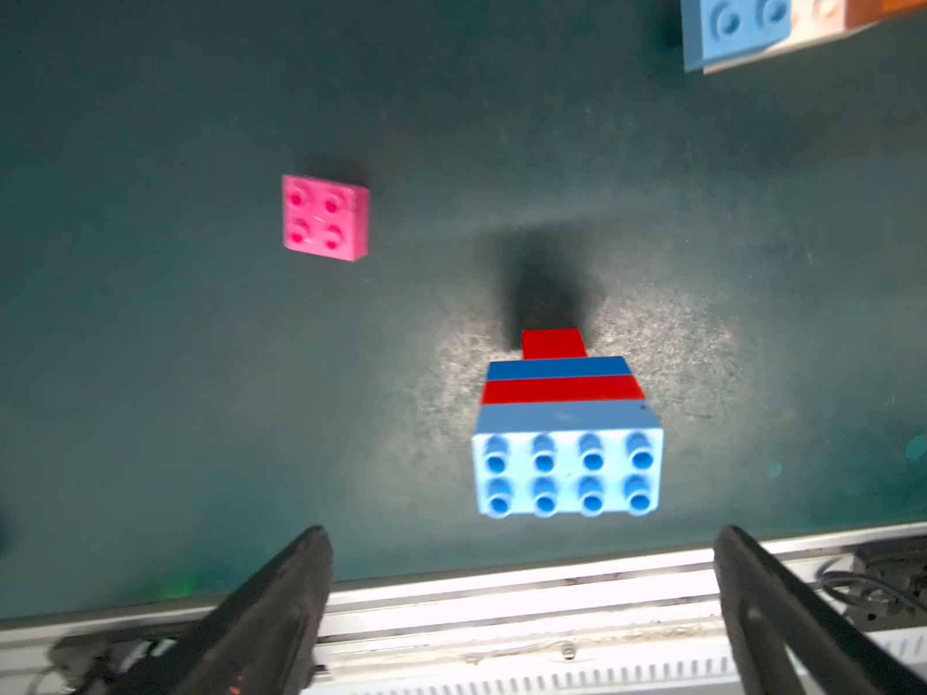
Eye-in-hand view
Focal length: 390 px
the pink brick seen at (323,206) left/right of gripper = Left
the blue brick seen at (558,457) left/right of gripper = Right
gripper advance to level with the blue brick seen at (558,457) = 36 mm
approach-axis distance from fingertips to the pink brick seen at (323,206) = 128 mm
